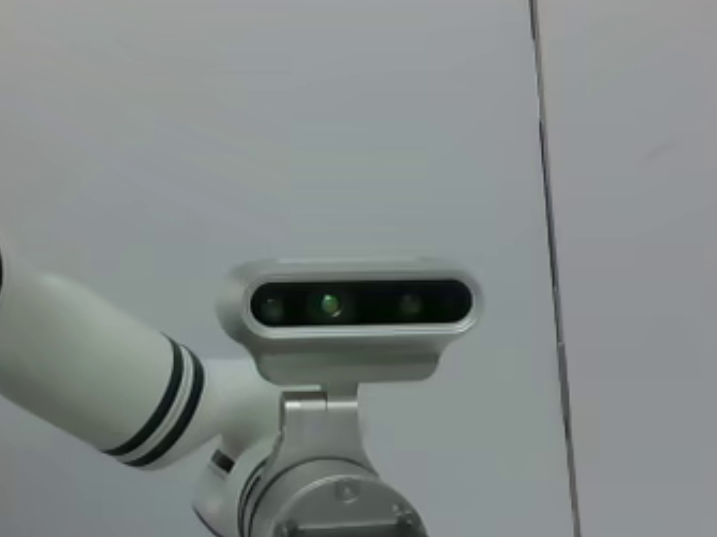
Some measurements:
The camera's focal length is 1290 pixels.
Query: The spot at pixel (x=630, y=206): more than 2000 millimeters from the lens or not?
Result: No.
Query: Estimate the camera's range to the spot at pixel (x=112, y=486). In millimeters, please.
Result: 839 millimeters.
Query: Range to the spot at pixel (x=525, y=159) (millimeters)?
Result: 811 millimeters.
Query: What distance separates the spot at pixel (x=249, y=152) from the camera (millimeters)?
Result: 823 millimeters.
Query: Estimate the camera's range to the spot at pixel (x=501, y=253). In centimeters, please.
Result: 81.6 centimeters.
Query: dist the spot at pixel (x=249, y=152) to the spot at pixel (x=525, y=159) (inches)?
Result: 6.8 inches.
